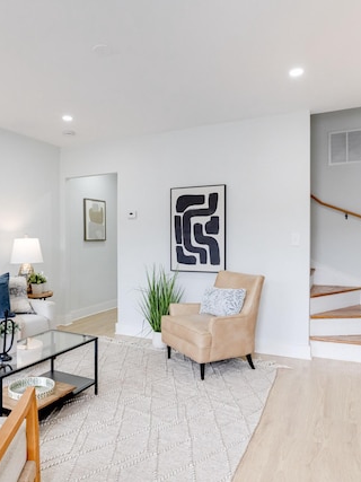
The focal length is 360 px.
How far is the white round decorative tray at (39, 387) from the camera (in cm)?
243.4
